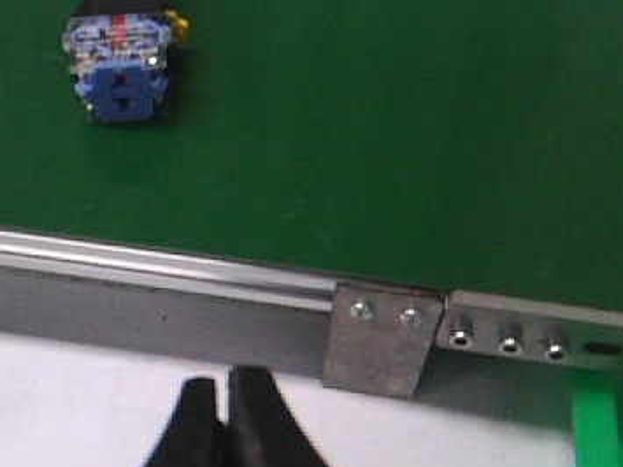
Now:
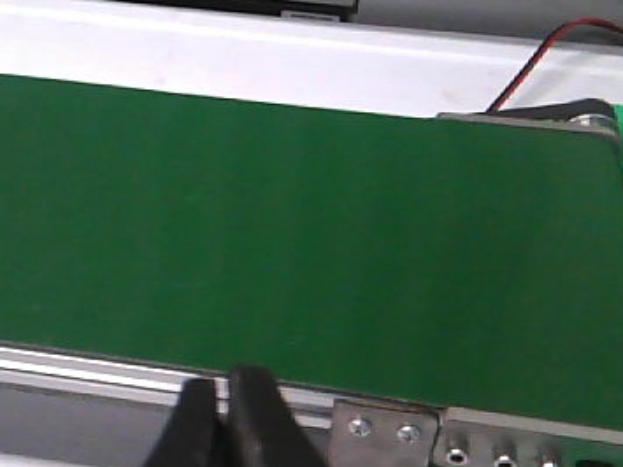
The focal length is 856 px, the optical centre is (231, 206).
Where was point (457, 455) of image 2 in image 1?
[461, 338]
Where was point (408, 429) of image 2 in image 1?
[411, 312]
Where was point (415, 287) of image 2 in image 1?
[424, 164]
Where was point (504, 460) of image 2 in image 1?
[509, 344]
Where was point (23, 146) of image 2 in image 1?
[6, 11]
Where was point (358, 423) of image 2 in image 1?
[361, 307]
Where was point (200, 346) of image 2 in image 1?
[203, 229]
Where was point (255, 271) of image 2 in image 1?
[256, 148]
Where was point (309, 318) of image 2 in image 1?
[312, 199]
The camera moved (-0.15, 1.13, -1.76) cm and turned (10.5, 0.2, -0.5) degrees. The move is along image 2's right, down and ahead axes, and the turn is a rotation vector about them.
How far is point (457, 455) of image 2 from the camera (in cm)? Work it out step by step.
Same point in image 1: (461, 338)
Lens distortion: small
Without the rotation = (461, 338) rotated by (-10.5, -0.2, 0.5) degrees = (467, 507)
Shift in y = 507 − 455 = 52 px
Pixels from centre = 507 − 206 = 301 px
Depth = (focal length × move down − pixels from centre × move ahead) ÷ shift = (856 × 1.13 − 301 × (-1.76)) ÷ 52 = (967.28 − (-529.76)) ÷ 52 = 1497.04 ÷ 52 = 28.8 cm
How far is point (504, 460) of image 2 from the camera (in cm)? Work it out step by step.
Same point in image 1: (509, 344)
Lens distortion: small
Without the rotation = (509, 344) rotated by (-10.5, -0.2, 0.5) degrees = (517, 514)
Shift in y = 514 − 460 = 54 px
Pixels from centre = 514 − 206 = 308 px
Depth = (focal length × move down − pixels from centre × move ahead) ÷ shift = (856 × 1.13 − 308 × (-1.76)) ÷ 54 = (967.28 − (-542.08)) ÷ 54 = 1509.36 ÷ 54 = 28.0 cm
